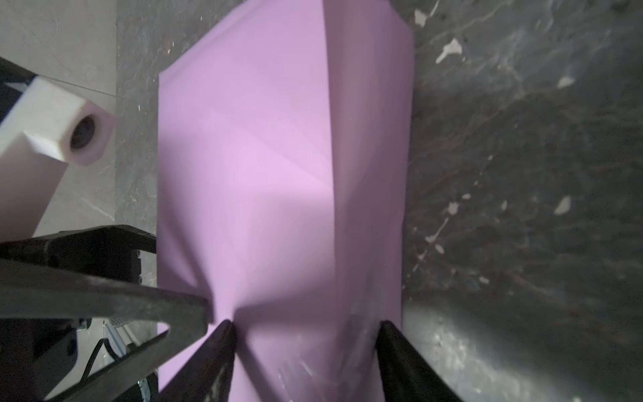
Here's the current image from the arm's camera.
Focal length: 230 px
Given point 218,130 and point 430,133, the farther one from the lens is point 430,133.
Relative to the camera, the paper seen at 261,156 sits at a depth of 8 centimetres.
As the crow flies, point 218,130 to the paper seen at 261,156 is 3 centimetres.
